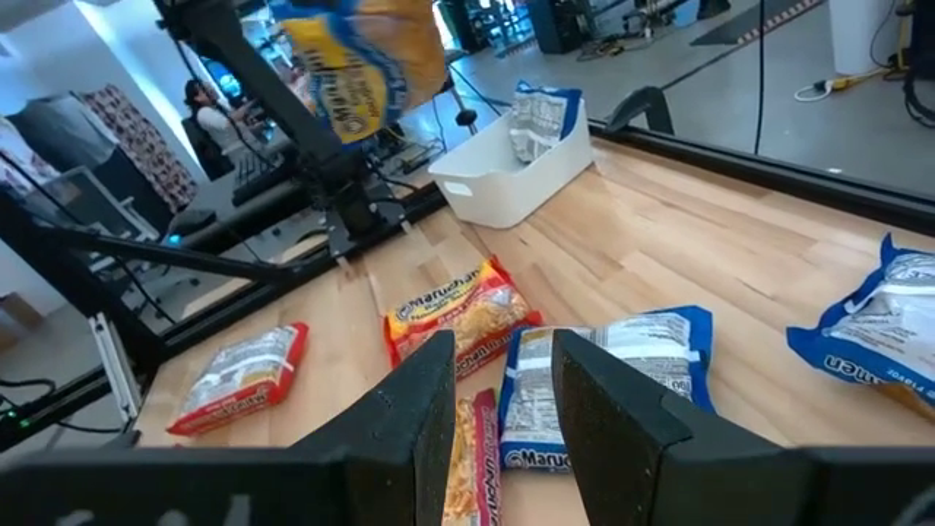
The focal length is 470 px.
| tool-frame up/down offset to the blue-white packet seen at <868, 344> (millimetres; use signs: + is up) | -66 |
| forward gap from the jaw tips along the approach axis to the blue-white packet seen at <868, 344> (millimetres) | 115 |
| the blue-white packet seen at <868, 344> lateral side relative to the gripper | right |
